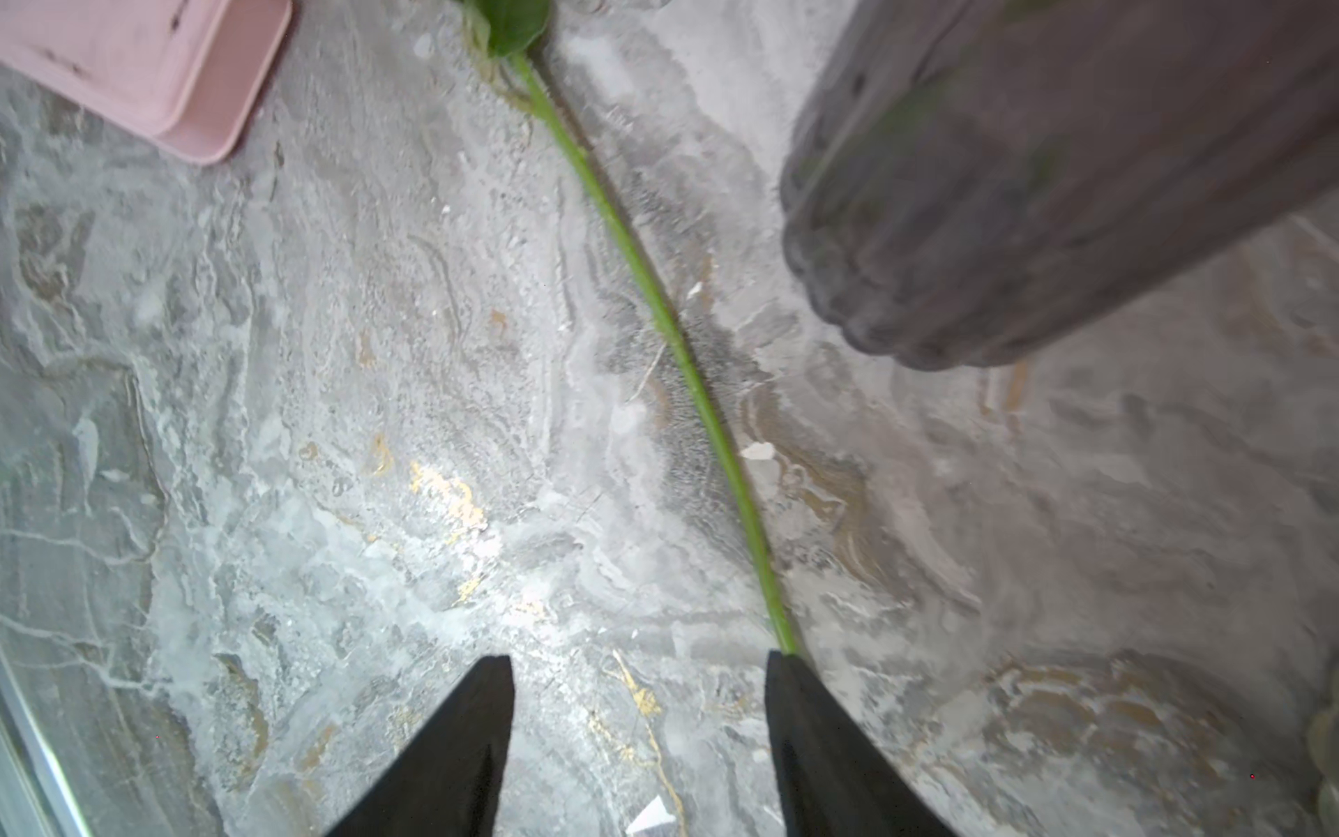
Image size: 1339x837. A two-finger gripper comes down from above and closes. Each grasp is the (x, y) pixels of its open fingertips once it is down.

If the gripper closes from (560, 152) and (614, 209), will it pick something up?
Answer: No

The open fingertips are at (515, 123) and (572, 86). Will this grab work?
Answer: No

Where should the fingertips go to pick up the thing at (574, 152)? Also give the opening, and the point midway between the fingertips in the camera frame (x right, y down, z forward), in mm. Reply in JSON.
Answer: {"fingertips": [[568, 215], [625, 173]], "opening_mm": 27, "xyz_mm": [-19, -82, 188]}

